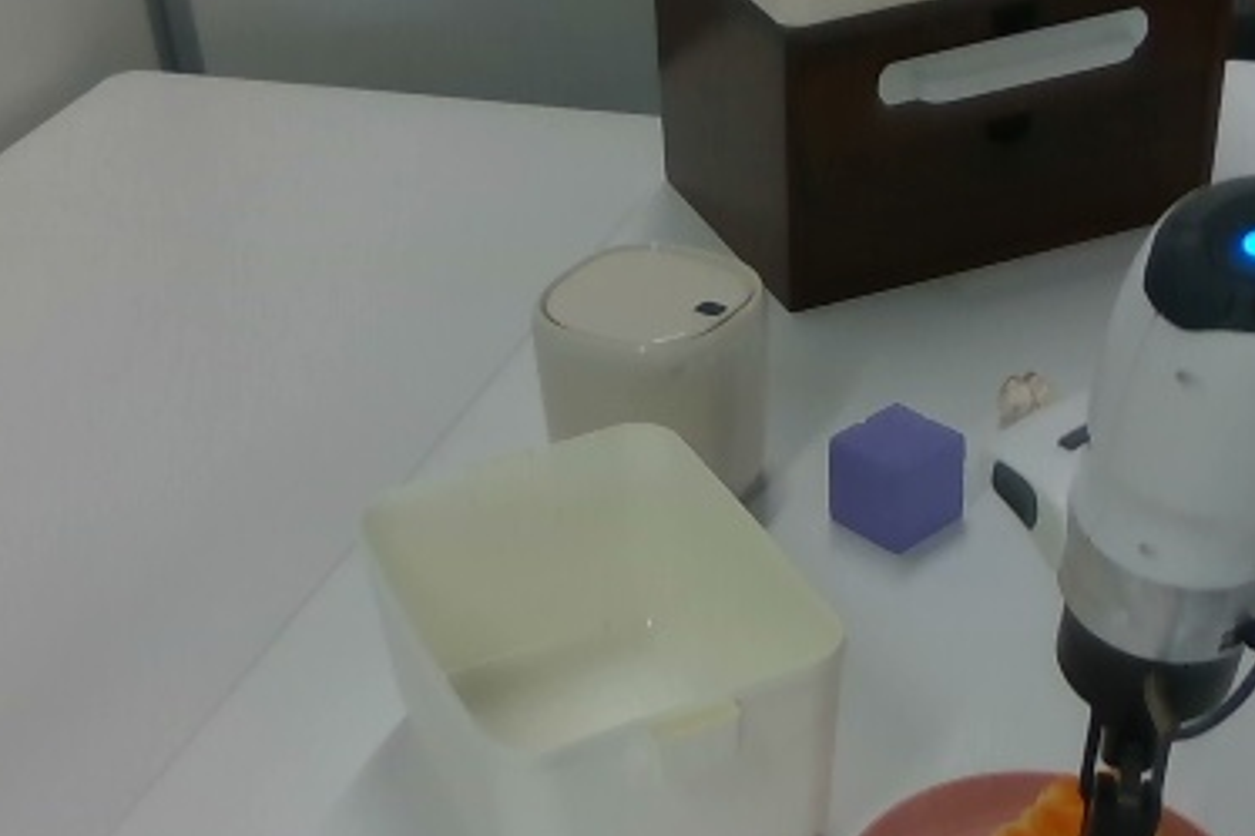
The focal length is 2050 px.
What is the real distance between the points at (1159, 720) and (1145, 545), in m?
0.114
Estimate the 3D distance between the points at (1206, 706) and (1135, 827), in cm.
5.7
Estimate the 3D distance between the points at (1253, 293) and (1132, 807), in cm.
24.9
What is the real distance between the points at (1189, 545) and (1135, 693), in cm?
10.1
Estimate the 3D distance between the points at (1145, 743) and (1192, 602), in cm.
10.5
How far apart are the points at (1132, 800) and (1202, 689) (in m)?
0.053
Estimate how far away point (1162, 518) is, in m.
0.730
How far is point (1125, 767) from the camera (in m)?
0.842
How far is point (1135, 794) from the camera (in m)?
0.832
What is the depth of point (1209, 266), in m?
0.672
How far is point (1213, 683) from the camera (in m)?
0.818
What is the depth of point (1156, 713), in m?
0.827
